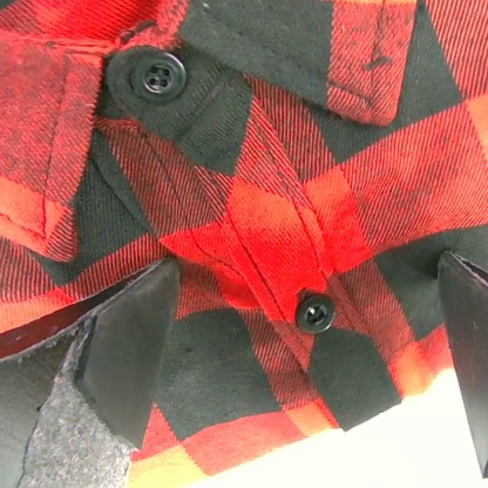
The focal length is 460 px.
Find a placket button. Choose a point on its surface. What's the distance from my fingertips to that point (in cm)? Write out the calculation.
Where the fingertips would meet: at (306, 265), depth ~ 14.9 cm
Placket button: at (314, 313), depth ~ 15.0 cm
Forward = object depth - fingertip depth = 15.0 - 14.9 = 0.1 cm
Right of the fingertips ~ 0.3 cm
Down from the fingertips ~ 1.6 cm
Total distance = sqrt(forward**2 + right**2 + down**2) = sqrt(0.1**2 + 0.3**2 + 1.6**2) = 1.6 cm
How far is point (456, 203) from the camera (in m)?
0.15
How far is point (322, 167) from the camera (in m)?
0.14
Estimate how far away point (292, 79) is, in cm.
12.6
